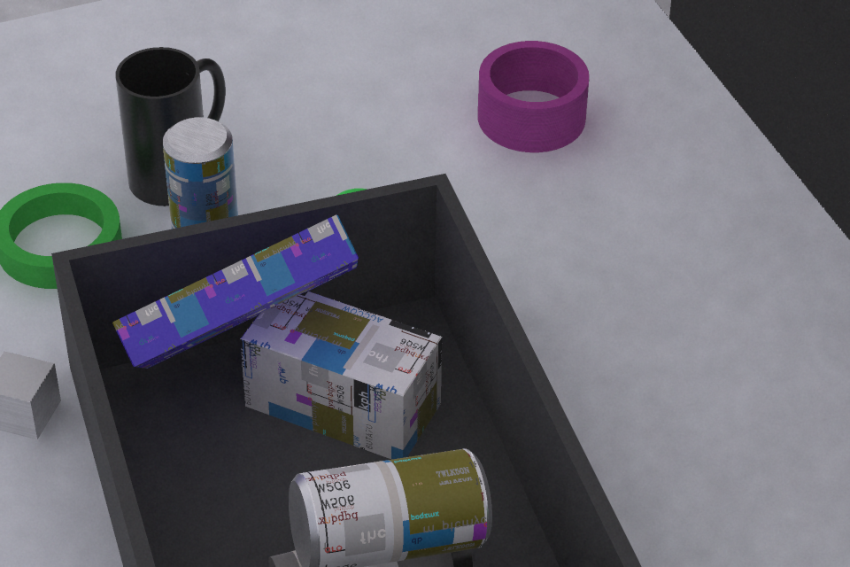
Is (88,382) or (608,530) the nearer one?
(608,530)

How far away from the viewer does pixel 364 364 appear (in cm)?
145.3

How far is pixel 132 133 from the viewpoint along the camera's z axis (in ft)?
5.392

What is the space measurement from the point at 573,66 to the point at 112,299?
1.582 ft

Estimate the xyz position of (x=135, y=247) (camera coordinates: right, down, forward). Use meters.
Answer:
(-0.210, -0.026, 1.477)

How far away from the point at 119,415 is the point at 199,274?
121 millimetres

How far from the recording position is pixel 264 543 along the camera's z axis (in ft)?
4.687

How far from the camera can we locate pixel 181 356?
1559mm

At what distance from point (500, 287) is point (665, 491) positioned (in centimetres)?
19.1

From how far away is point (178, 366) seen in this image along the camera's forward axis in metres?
1.552

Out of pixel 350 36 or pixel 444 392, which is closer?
pixel 444 392

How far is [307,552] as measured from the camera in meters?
1.302

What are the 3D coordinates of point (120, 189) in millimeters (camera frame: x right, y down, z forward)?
(-255, -79, 1703)

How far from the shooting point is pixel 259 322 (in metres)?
1.483

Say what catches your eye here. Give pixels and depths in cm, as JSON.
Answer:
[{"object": "box", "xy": [236, 293], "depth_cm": 141.5}]

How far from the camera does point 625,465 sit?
1.488m

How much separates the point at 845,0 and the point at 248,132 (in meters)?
0.556

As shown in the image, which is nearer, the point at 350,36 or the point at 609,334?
the point at 609,334
